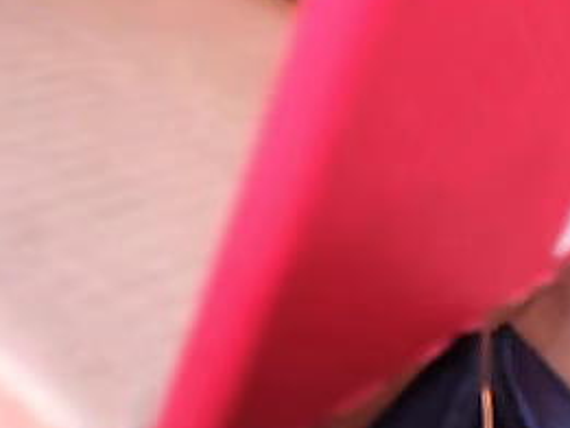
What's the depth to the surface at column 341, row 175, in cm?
7.9
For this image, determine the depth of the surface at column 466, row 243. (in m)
0.107
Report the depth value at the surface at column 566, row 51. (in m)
0.102
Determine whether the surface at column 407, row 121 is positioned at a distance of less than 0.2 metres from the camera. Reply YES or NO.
YES
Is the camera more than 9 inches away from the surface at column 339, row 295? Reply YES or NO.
NO
